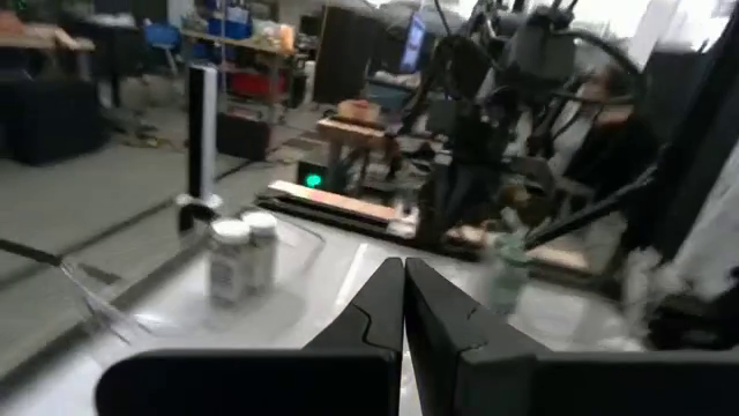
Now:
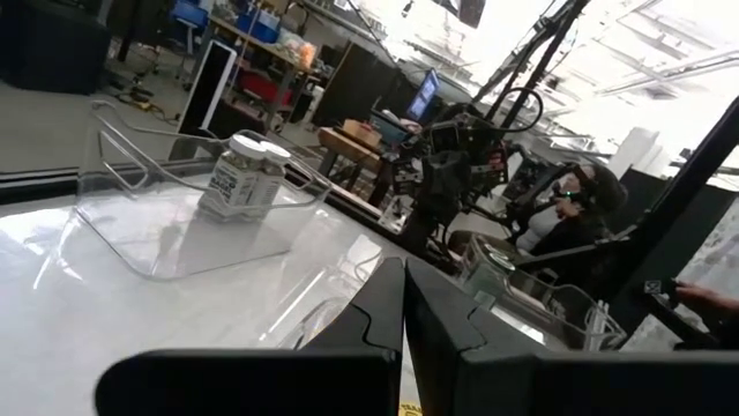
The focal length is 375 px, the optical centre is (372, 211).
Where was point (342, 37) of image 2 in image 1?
[316, 2]
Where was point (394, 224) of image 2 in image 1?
[405, 226]
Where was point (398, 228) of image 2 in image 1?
[410, 230]
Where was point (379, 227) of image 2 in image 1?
[389, 235]
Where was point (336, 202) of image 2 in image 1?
[341, 223]
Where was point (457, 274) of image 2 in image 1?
[479, 263]
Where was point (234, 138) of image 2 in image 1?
[217, 227]
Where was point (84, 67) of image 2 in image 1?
[87, 125]
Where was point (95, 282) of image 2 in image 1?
out of view
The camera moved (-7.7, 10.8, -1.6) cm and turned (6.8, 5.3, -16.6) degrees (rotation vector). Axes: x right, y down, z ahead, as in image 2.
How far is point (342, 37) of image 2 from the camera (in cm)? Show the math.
Match in image 1: (316, 2)
Lens distortion: small
Corrected for the turn = (316, 2) rotated by (-6.8, -5.3, 16.6) degrees = (338, 43)
Shift in y = 43 − 37 = 6 px, too small to triangulate
Depth by eye ≈ 437.1 cm
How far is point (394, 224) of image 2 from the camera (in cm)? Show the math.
Match in image 1: (405, 226)
Lens distortion: small
Corrected for the turn = (405, 226) rotated by (-6.8, -5.3, 16.6) degrees = (359, 274)
Shift in y = 274 − 224 = 50 px
Pixels from centre = 274 − 211 = 63 px
Depth = (focal length × move down − pixels from centre × move ahead) / shift = (375 × 10.8 − 63 × (-1.6)) / 50 = (4050 − (-100.8)) / 50 = 4150.8 / 50 = 83.0 cm
